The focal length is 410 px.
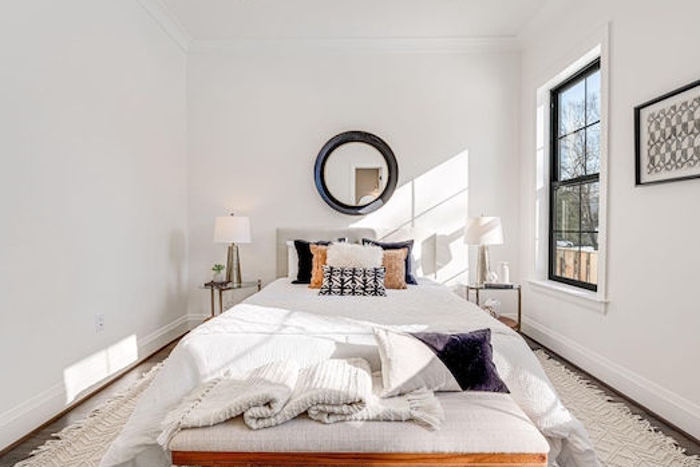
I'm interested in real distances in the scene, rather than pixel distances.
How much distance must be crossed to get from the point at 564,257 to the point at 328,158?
240 centimetres

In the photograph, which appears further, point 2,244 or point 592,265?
point 592,265

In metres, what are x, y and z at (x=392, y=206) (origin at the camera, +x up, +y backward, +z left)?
(0.27, -4.16, -0.44)

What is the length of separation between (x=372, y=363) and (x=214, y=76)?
140 inches

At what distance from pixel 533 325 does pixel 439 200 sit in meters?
1.50

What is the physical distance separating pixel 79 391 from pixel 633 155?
3772 mm

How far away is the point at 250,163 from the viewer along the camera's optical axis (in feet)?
13.8

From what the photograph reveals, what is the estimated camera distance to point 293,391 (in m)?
1.51

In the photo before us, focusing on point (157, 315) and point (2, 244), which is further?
point (157, 315)

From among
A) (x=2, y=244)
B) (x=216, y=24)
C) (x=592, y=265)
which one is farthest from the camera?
(x=216, y=24)

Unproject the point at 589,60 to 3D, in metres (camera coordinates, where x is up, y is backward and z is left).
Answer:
(1.36, -3.21, -1.88)

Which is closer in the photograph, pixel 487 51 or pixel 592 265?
pixel 592 265

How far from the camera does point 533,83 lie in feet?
12.8

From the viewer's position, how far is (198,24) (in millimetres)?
3865

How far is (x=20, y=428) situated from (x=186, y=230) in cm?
236

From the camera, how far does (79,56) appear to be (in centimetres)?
257

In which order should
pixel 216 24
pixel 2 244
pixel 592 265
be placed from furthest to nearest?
pixel 216 24 → pixel 592 265 → pixel 2 244

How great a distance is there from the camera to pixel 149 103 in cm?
346

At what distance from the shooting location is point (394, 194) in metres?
4.15

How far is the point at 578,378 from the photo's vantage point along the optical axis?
2.88 meters

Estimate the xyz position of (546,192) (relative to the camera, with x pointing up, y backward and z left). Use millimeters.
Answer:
(392, -3867, -1864)

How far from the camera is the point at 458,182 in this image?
13.7 ft

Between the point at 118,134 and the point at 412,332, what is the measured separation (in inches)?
101
